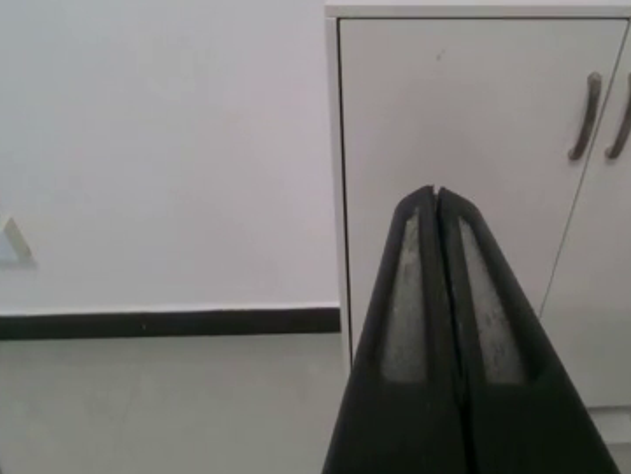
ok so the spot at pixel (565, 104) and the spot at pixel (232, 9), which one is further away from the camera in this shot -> The spot at pixel (232, 9)
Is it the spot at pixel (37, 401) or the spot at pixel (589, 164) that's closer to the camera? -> The spot at pixel (589, 164)
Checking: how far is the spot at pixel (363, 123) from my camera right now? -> 59 cm
